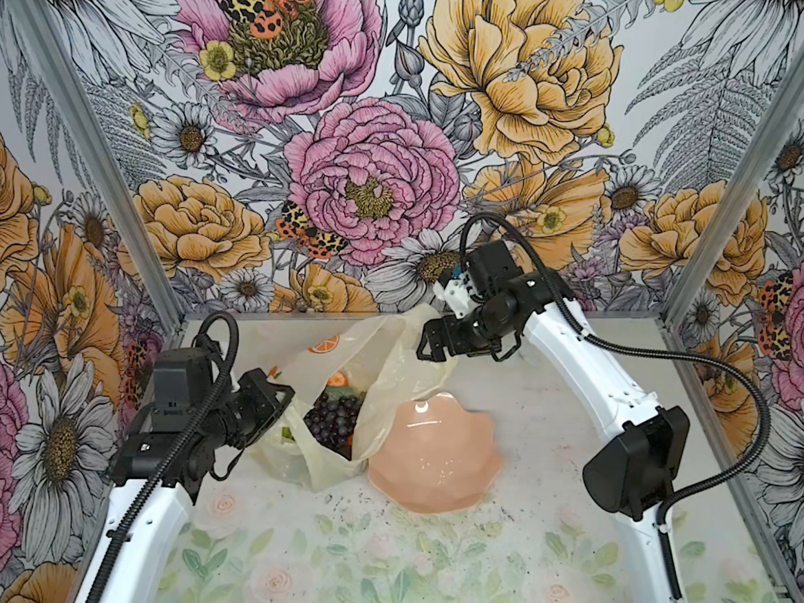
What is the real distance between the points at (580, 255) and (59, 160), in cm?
101.6
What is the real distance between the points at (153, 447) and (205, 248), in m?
0.72
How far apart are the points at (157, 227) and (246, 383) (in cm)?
61.3
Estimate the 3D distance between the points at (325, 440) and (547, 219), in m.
0.64
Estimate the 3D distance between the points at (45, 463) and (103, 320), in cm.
29.4
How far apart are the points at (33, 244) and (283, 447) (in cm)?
49.9
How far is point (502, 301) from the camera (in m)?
0.67
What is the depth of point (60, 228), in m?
0.87
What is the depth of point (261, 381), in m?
0.68
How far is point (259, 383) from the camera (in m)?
0.67
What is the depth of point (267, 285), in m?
1.22
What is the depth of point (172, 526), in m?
0.50
